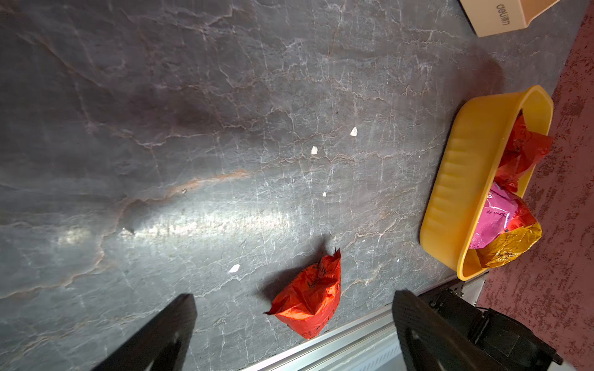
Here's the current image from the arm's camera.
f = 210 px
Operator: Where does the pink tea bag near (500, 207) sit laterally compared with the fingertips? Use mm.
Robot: right by 250
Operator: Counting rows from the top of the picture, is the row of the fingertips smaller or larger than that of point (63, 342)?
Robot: Smaller.
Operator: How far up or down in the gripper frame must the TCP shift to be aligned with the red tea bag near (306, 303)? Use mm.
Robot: down by 85
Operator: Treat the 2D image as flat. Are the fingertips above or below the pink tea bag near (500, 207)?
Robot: Below.
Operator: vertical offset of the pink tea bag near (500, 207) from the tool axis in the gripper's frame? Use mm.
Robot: down by 50
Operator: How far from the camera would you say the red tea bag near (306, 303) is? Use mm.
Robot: 185
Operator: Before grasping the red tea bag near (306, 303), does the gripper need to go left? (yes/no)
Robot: No.
